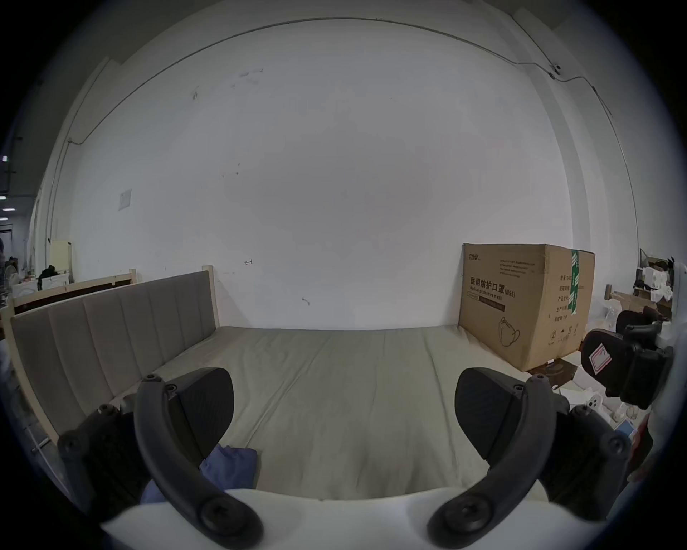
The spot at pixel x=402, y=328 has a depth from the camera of 1.11 meters.
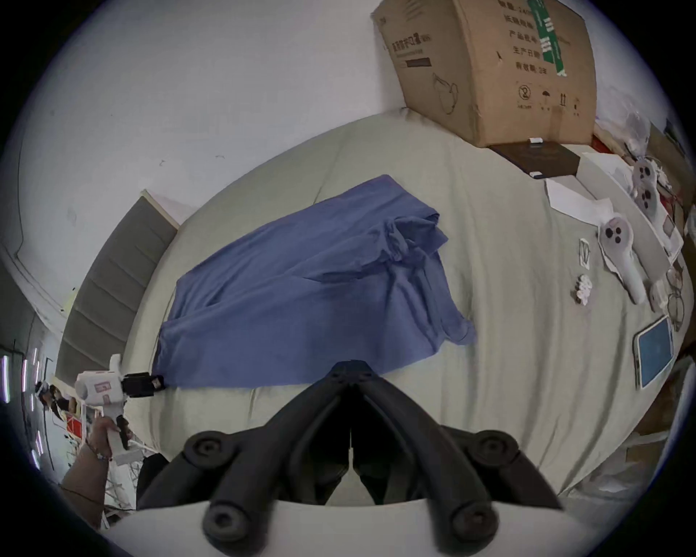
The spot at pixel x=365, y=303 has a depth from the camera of 0.24 meters.
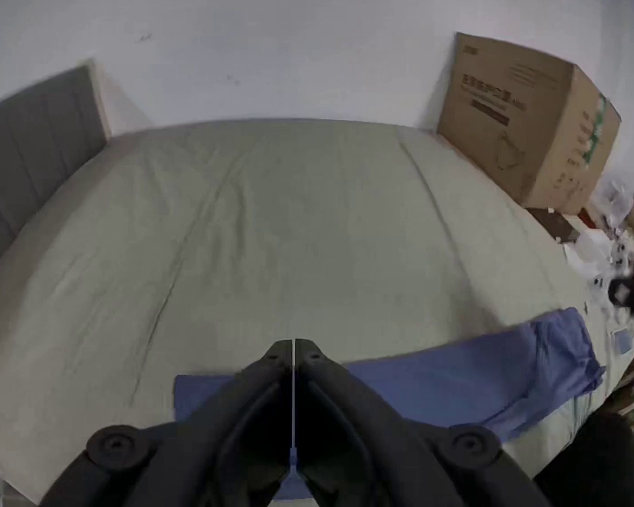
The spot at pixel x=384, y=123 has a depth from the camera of 0.99 meters.
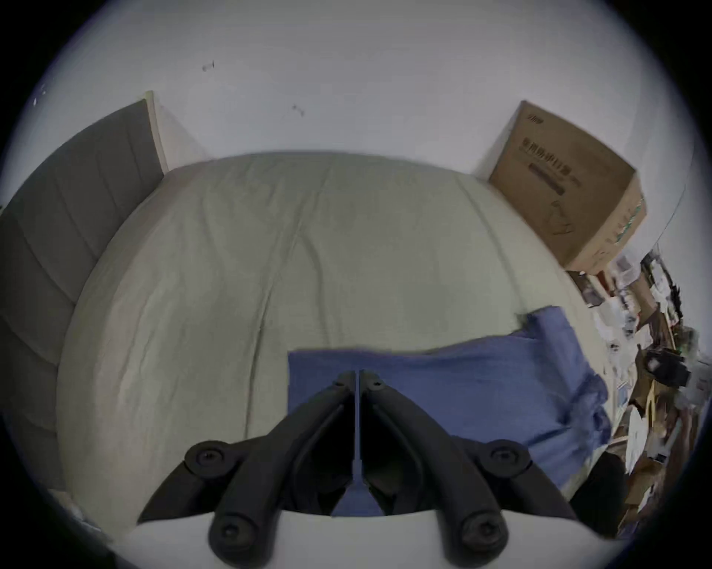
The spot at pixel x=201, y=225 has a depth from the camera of 0.37 meters.
